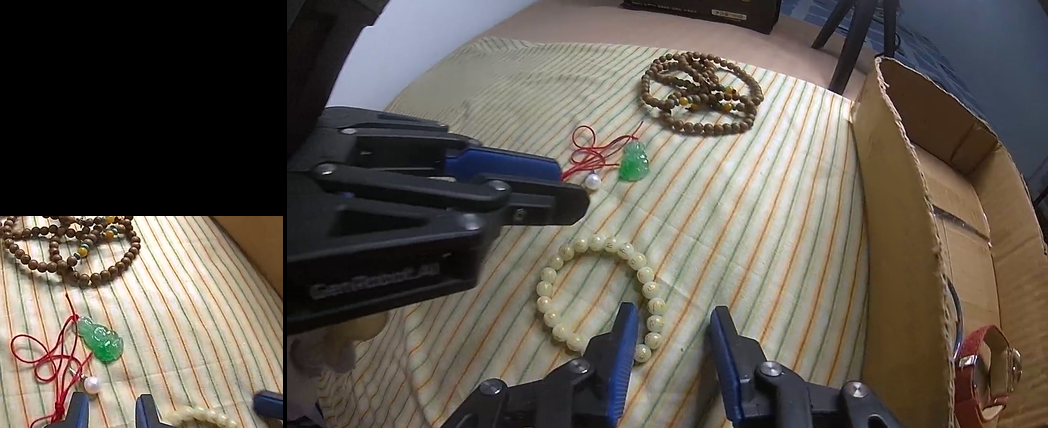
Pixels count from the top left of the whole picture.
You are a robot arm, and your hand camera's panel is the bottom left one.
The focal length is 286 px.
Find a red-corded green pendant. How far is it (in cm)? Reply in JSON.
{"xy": [102, 338], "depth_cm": 15.6}
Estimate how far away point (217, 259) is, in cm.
20.3
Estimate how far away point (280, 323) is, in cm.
18.1
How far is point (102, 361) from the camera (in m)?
0.15
